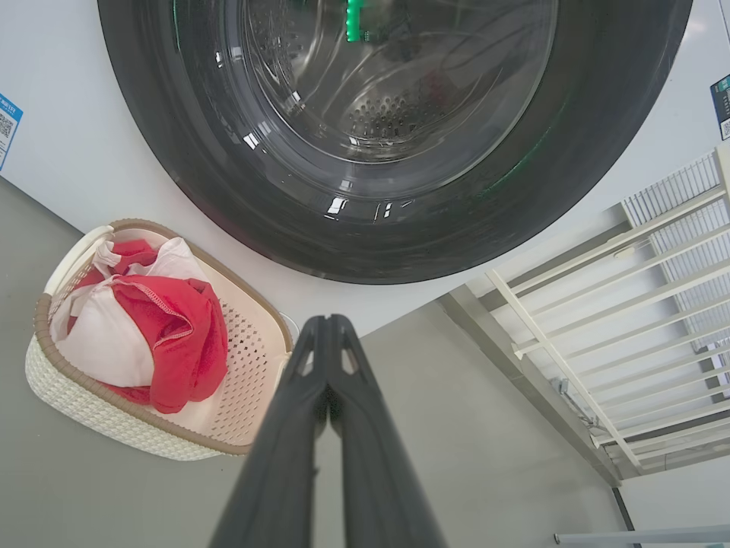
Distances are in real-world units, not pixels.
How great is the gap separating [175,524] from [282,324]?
0.306 m

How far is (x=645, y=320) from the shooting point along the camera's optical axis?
182.5cm

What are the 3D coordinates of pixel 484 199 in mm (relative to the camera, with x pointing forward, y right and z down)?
(431, 132, -83)

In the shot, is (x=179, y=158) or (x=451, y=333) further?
(x=451, y=333)

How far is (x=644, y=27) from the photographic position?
12.73 inches

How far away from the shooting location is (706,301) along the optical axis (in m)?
1.662

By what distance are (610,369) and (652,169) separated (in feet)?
6.414

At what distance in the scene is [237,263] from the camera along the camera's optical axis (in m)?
0.535

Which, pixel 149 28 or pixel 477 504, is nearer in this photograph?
pixel 149 28

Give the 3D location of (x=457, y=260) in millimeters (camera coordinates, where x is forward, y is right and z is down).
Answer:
(464, 112, -16)

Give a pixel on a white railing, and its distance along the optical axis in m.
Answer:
[677,290], 1.664 m

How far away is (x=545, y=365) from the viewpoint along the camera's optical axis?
2.128 metres

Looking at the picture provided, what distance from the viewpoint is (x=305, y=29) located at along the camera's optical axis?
40.2 cm

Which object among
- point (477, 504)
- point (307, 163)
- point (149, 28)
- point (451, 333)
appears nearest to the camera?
point (149, 28)

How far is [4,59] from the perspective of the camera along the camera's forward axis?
0.379 metres

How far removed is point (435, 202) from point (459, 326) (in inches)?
56.91

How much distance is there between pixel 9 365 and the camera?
0.383m

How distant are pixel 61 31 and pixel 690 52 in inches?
25.31
